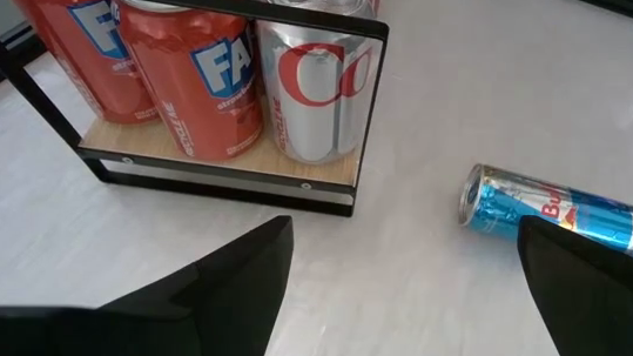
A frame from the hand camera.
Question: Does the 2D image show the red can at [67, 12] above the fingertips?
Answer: yes

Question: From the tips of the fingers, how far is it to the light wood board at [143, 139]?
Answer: 23.5 centimetres

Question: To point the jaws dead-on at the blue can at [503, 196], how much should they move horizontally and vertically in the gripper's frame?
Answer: right 8.8 centimetres, then down 6.1 centimetres

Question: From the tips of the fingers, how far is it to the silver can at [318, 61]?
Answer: 11.5 centimetres

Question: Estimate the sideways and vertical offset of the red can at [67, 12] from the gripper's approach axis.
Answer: left 16.6 centimetres, then up 6.3 centimetres

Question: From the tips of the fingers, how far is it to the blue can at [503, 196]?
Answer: 18.9 centimetres

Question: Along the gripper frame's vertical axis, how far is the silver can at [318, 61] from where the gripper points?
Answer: up 3.9 centimetres

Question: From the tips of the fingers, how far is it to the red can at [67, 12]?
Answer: 21.0 centimetres

